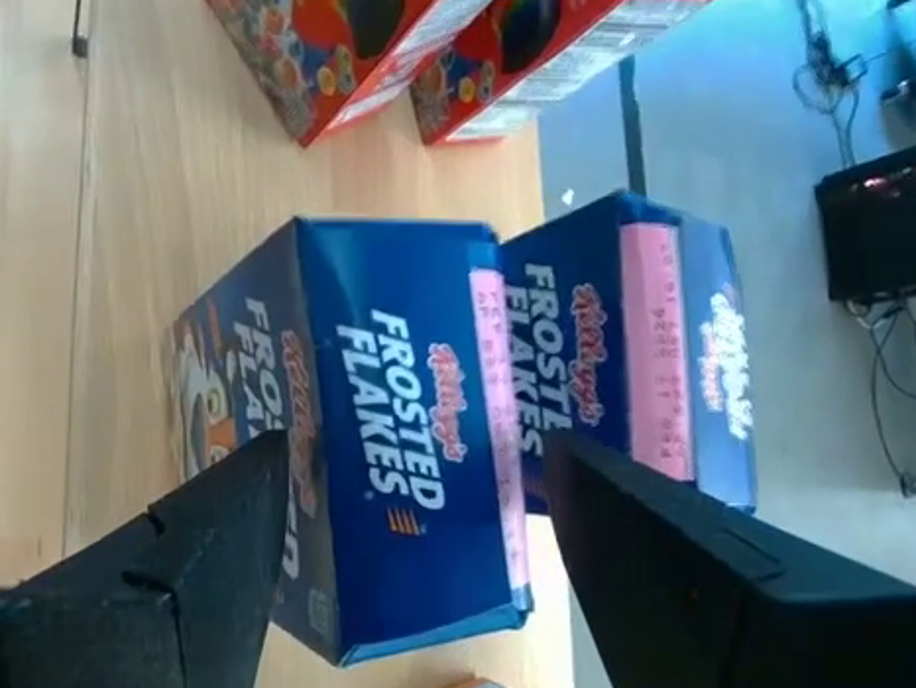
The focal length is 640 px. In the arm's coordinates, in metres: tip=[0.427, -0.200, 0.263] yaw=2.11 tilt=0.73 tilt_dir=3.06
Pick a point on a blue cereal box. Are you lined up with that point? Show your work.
Blue cereal box: at (382, 433)
Going straight down, the gripper lands at: (426, 451)
Gap right in the image ≈ -0.011 m
Gap up in the image ≈ 0.002 m
Image right, in the arm's axes = (cos(yaw), sin(yaw)) = (cos(2.11), sin(2.11)) = (-0.513, 0.858)
Image up, in the arm's axes = (-sin(yaw), cos(yaw)) = (-0.858, -0.513)
Move = gap right × image right + gap up × image up = -0.011 × (-0.513, 0.858) + 0.002 × (-0.858, -0.513) = (0.004, -0.010) m
New position = tip + move = (0.427, -0.200) + (0.004, -0.010) = (0.431, -0.210) m
Length of the move = √(0.004² + (-0.010)²) = 0.011 m
Lined up (within 0.02 m)? 0.011 < 0.02, so yes
